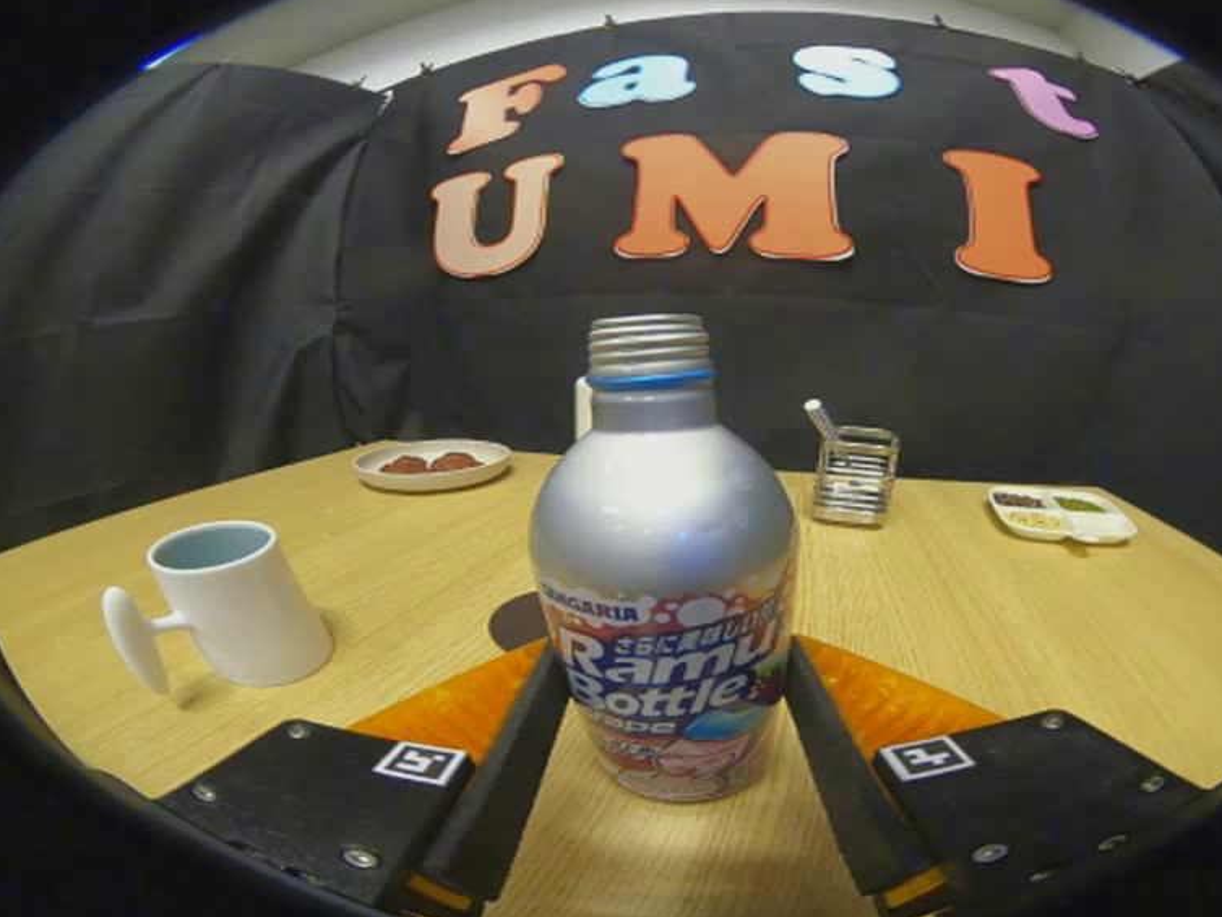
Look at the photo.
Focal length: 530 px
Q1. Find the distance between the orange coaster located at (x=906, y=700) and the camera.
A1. 10.1 cm

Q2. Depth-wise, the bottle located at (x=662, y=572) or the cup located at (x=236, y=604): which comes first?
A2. the bottle

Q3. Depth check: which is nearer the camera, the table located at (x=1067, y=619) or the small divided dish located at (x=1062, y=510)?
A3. the table

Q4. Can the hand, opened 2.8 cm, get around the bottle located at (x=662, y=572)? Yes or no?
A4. no

